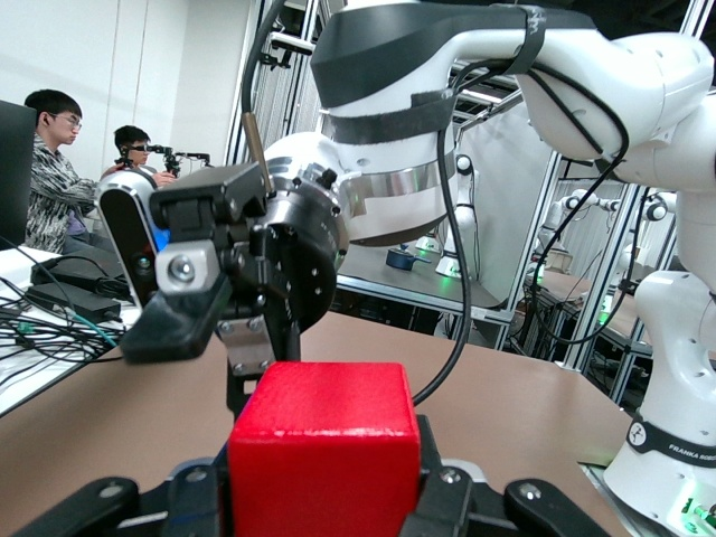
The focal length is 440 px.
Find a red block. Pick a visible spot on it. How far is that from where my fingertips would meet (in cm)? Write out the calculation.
Where the fingertips would meet: pixel (334, 437), depth ≈ 16.4 cm
Red block: pixel (324, 442), depth ≈ 11.5 cm
Ahead = object depth - fingertip depth = 11.5 - 16.4 = -4.9 cm
Right of the fingertips ≈ 0.1 cm
Down from the fingertips ≈ -1.7 cm
Total distance = √(ahead² + right² + down²) = √((-4.9)² + 0.1² + (-1.7)²) = 5.2 cm
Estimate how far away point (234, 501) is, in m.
0.119
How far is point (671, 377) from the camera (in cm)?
70.9
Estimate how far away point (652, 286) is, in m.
0.747
